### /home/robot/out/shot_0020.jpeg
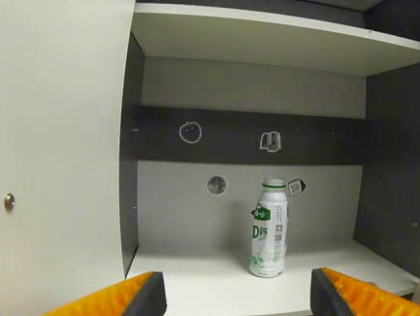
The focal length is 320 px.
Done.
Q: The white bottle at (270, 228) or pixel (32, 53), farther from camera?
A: white bottle at (270, 228)
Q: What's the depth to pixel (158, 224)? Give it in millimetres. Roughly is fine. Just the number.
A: 653
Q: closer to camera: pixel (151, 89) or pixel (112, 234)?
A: pixel (112, 234)
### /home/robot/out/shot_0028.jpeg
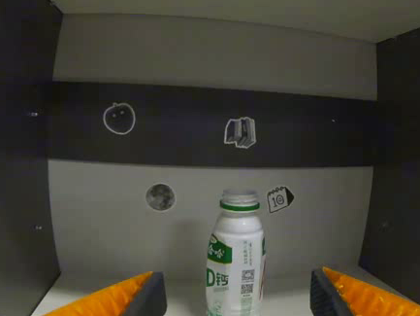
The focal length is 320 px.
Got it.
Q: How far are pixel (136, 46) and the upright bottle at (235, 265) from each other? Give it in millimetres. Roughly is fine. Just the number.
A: 345
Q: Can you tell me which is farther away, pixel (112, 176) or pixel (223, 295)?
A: pixel (112, 176)
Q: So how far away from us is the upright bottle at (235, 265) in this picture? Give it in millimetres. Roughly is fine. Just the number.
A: 296
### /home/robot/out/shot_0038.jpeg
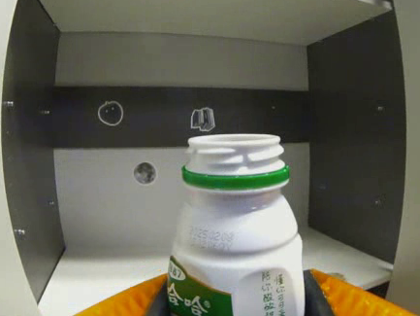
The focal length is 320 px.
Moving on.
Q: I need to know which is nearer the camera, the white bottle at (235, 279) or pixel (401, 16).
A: white bottle at (235, 279)
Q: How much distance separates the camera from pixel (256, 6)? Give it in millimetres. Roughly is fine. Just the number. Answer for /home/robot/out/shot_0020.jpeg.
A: 597
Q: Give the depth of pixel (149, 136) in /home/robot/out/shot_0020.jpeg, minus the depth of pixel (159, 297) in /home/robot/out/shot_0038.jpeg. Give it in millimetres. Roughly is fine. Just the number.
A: 508
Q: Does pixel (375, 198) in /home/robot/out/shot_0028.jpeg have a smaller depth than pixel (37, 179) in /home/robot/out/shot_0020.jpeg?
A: No
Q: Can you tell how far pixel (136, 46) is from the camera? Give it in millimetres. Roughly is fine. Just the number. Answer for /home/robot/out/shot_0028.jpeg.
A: 405
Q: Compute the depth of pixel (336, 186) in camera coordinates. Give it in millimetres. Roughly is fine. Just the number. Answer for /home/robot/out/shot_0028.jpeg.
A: 459
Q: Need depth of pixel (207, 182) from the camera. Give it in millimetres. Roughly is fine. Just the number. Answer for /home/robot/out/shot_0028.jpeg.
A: 440
